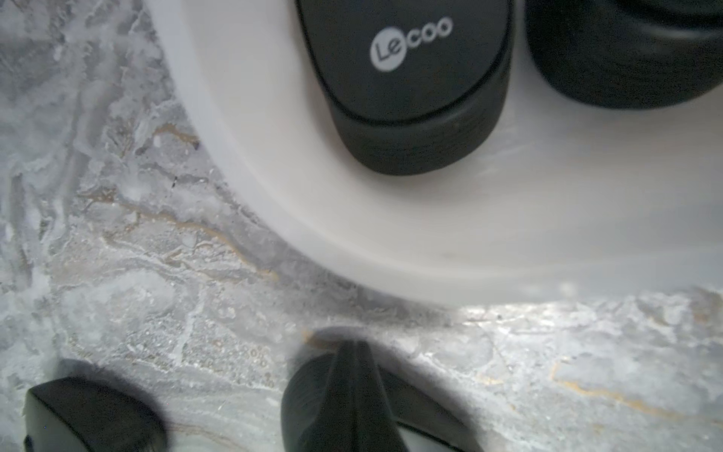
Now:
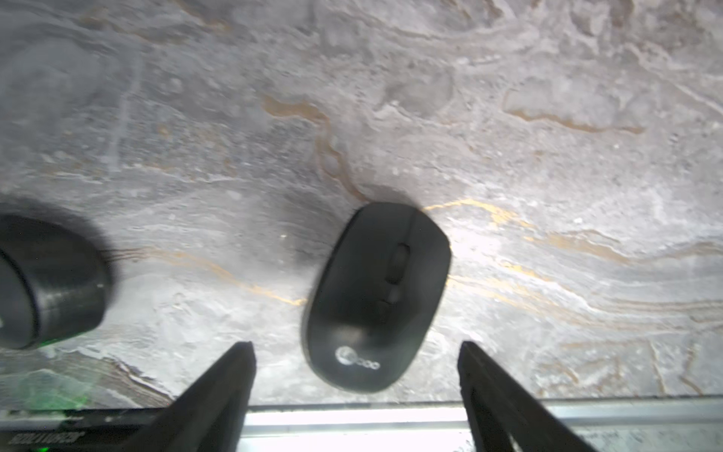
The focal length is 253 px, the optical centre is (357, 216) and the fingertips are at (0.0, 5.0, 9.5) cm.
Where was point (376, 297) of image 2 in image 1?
out of view
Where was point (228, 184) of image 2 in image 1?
[268, 392]
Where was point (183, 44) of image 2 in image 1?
[239, 284]
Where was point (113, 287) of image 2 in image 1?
[168, 449]
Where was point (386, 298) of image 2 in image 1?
out of view
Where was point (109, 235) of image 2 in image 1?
[169, 411]
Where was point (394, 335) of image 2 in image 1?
out of view
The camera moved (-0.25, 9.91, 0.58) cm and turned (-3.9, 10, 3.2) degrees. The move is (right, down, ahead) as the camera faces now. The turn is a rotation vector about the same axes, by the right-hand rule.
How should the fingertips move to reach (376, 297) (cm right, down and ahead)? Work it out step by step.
Same point in image 1: out of view, so can't triangulate
Estimated depth: about 11.3 cm
Right of the camera: about 0.9 cm
Down from the camera: about 3.4 cm
From the fingertips = (right, down, depth) - fingertips = (0.9, 3.4, 11.3) - (0.0, 5.0, 9.5) = (0.9, -1.6, 1.8) cm
Between the fingers? no
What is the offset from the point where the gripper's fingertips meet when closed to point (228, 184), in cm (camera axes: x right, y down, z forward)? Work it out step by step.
Same point in image 1: (268, 392)
Lens distortion: small
Without the rotation = (268, 392) rotated by (3.9, -10, -3.2) degrees = (230, 386)
Parallax in y = 386 - 184 = 202 px
Pixels from centre = 386 - 216 = 170 px
Depth = (focal length * move down - pixels from centre * move ahead) / parallax = (253 * 9.91 - 170 * 0.58) / 202 = (2507.23 - 98.6) / 202 = 2408.63 / 202 = 11.9 cm
Right of the camera = (x - centre x) * depth / focal length = (228 - 357) * 11.9 / 253 = -6.1 cm
Down from the camera = (y - centre y) * depth / focal length = (184 - 216) * 11.9 / 253 = -1.5 cm
From the fingertips = (right, down, depth) - fingertips = (-6.1, -1.5, 11.9) - (0.0, 5.0, 9.5) = (-6.1, -6.5, 2.4) cm
Between the fingers? no
